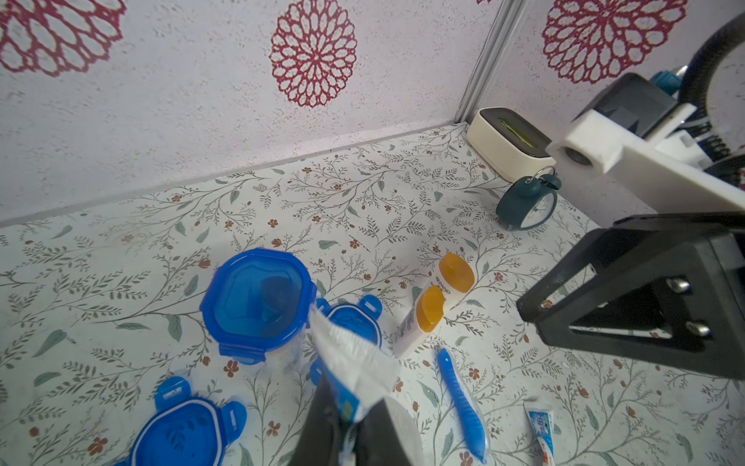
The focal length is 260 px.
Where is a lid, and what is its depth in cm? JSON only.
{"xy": [260, 293], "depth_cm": 21.5}
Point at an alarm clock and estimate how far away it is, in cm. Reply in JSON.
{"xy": [526, 206], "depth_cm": 45.5}
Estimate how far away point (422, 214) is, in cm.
49.1
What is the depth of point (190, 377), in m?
0.295
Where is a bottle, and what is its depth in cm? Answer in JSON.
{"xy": [454, 277], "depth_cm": 28.3}
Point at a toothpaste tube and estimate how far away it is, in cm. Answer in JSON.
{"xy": [539, 411], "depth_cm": 30.2}
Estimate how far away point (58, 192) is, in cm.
39.5
